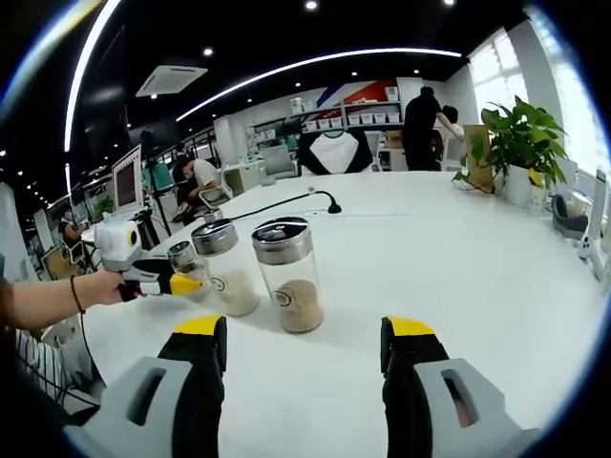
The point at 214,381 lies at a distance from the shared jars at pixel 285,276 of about 0.1 meters.
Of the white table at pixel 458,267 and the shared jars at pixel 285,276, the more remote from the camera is the white table.
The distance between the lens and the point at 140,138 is 1.3 meters.
